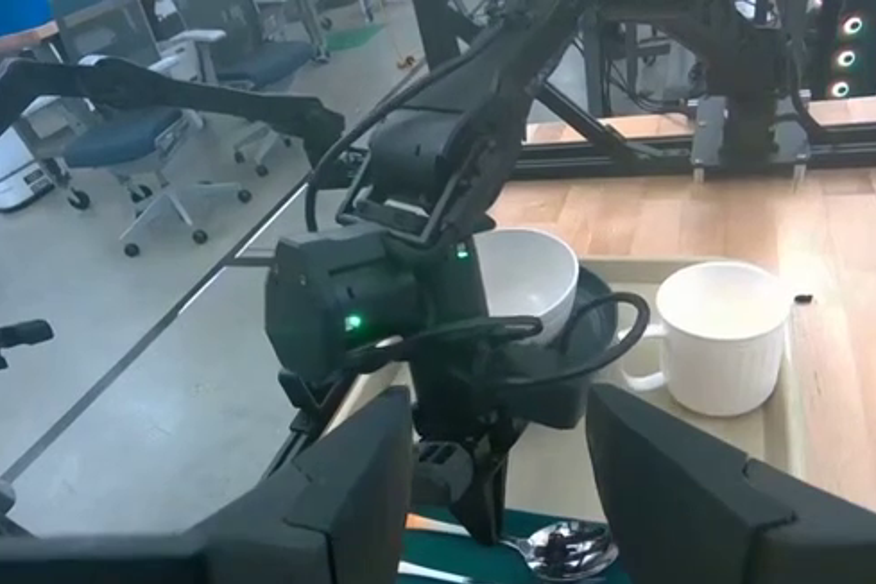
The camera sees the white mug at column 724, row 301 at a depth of 42.6cm.
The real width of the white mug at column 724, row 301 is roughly 9.1cm.
